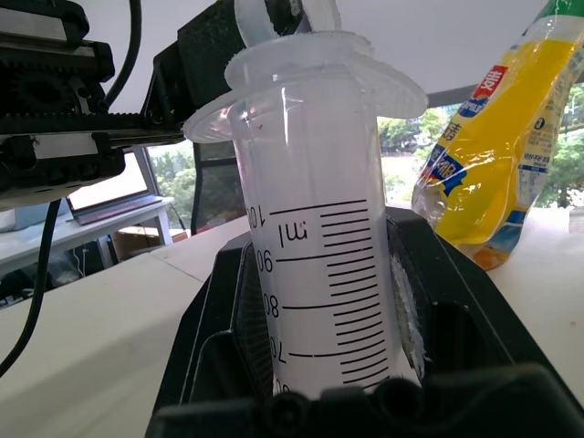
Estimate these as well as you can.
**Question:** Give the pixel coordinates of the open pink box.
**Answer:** I don't see the open pink box anywhere in the frame.

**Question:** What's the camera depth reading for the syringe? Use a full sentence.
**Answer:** The image puts the syringe at a depth of 7.8 centimetres.

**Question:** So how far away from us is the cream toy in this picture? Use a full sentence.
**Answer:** No cream toy in view, so I can't say.

